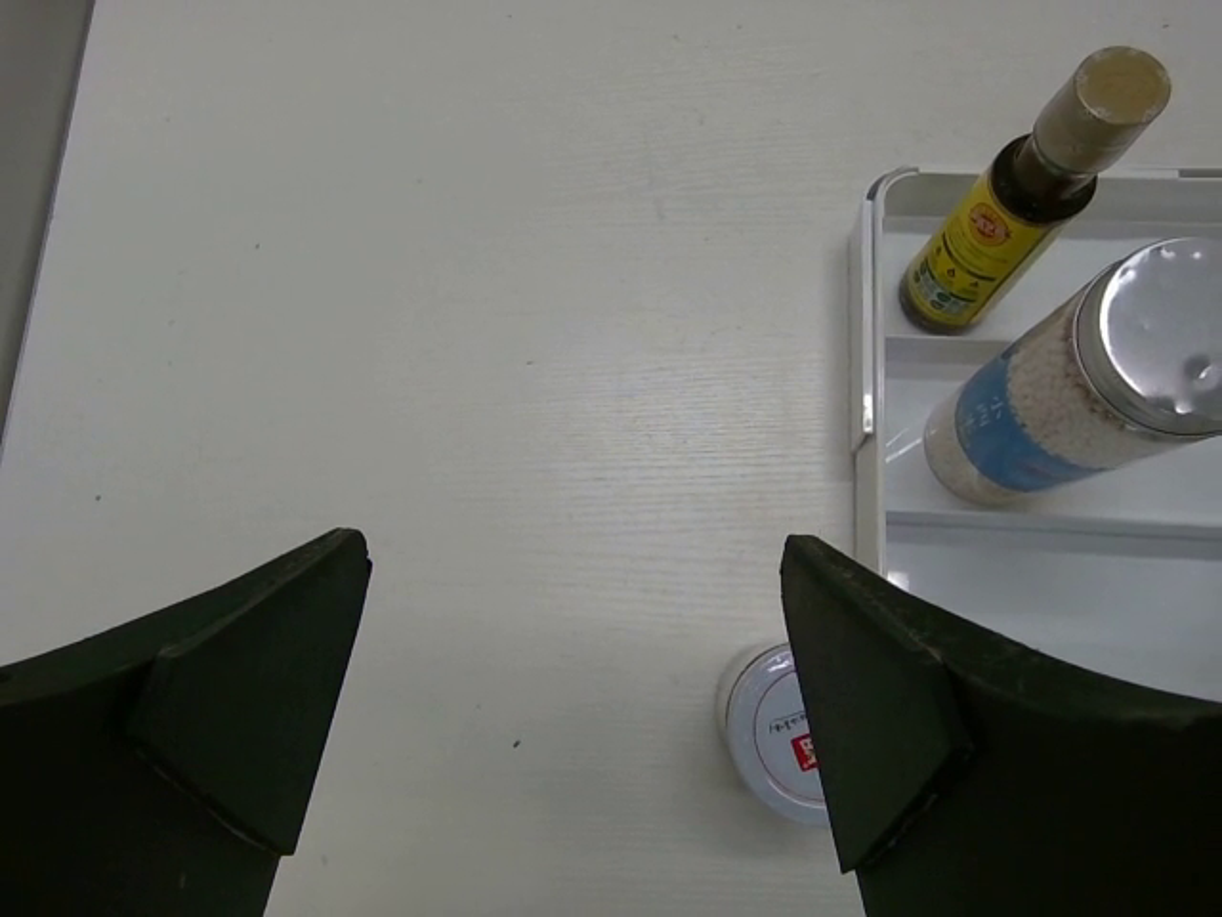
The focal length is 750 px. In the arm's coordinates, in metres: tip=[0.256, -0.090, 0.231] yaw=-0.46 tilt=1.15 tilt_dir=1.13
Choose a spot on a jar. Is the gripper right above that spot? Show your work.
Jar: pixel (1114, 383)
Where the gripper would land: (616, 620)
Offset right in the picture ≈ 0.149 m
Offset up in the picture ≈ 0.055 m
Picture right, in the arm's axes = (cos(yaw), sin(yaw)) = (cos(-0.46), sin(-0.46)) = (0.896, -0.444)
Picture up, in the arm's axes = (-sin(yaw), cos(yaw)) = (0.444, 0.896)
Move = offset right × picture right + offset up × picture up = 0.149 × (0.896, -0.444) + 0.055 × (0.444, 0.896) = (0.158, -0.017) m
New position = tip + move = (0.256, -0.090) + (0.158, -0.017) = (0.414, -0.107) m
Distance to move = √(0.158² + (-0.017)²) = 0.159 m
Lined up (within 0.02 m)? 0.159 ≥ 0.02, so no
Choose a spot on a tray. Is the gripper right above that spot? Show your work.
Tray: pixel (1100, 574)
Where the gripper would land: (616, 620)
Offset right in the picture ≈ 0.223 m
Offset up in the picture ≈ 0.019 m
Picture right, in the arm's axes = (cos(yaw), sin(yaw)) = (cos(-0.46), sin(-0.46)) = (0.896, -0.444)
Picture up, in the arm's axes = (-sin(yaw), cos(yaw)) = (0.444, 0.896)
Move = offset right × picture right + offset up × picture up = 0.223 × (0.896, -0.444) + 0.019 × (0.444, 0.896) = (0.208, -0.082) m
New position = tip + move = (0.256, -0.090) + (0.208, -0.082) = (0.464, -0.172) m
Distance to move = √(0.208² + (-0.082)²) = 0.224 m
Lined up (within 0.02 m)? 0.224 ≥ 0.02, so no
